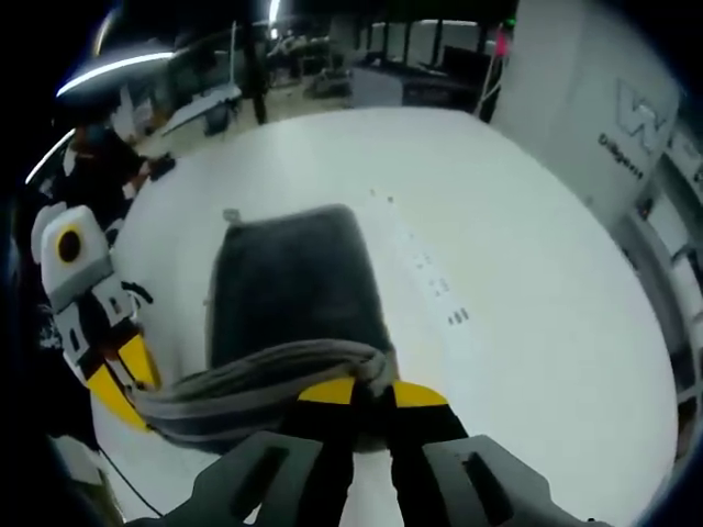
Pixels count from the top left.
How far off is the surface at (272, 92) from whoever took this picture? [inches] A rough figure will do. Format: JSON
=> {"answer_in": 145}
How far off is the white table seen at (517, 253) from whoever took this picture? [inches] A rough figure will do. Format: JSON
=> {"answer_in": 12}
How far off is the surface at (531, 240) from whoever took this picture? [inches] A rough figure will do. Format: JSON
=> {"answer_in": 12}
